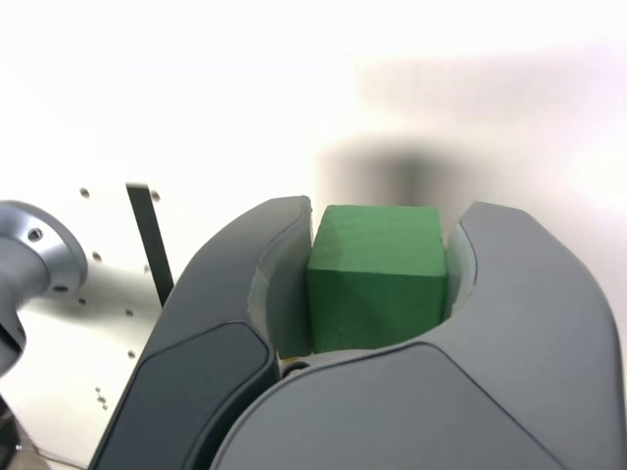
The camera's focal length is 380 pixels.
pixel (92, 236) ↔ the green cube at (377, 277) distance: 32.2 centimeters
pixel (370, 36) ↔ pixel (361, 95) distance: 3.4 centimeters
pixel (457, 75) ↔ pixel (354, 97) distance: 6.3 centimeters
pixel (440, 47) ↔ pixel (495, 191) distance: 10.2 centimeters
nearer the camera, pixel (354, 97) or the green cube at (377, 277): the green cube at (377, 277)
